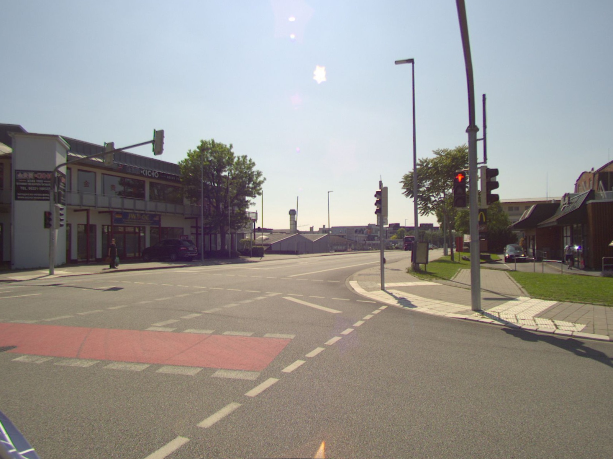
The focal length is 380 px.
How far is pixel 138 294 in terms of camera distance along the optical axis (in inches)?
408

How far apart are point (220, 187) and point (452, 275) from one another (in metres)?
26.4

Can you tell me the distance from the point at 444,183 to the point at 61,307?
1122 inches

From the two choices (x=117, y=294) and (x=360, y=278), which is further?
(x=360, y=278)

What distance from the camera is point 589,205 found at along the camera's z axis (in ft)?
85.0

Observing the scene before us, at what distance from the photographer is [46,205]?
22.4 metres

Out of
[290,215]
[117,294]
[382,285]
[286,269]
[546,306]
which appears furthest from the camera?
[290,215]

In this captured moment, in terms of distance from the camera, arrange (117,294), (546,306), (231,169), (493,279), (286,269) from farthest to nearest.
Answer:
(231,169)
(286,269)
(493,279)
(117,294)
(546,306)

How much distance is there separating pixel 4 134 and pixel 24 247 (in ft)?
29.9

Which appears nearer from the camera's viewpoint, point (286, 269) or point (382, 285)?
point (382, 285)

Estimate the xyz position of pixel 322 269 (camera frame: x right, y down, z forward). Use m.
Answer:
(0.90, 2.12, 21.03)

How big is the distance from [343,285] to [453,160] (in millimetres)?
19505

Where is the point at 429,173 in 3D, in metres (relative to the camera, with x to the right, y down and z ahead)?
(9.07, -4.05, 28.38)

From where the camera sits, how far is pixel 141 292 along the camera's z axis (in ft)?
35.3

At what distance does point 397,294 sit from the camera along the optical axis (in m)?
10.7

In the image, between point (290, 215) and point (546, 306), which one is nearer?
point (546, 306)

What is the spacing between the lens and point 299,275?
1621cm

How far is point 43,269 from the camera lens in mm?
21862

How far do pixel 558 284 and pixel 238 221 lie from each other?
91.9 ft

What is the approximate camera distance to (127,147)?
16.2m

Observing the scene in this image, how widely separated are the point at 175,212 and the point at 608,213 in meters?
32.7

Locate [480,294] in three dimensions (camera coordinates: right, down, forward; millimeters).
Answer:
(4562, 1661, 10145)

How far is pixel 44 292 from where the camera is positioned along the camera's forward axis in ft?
34.6
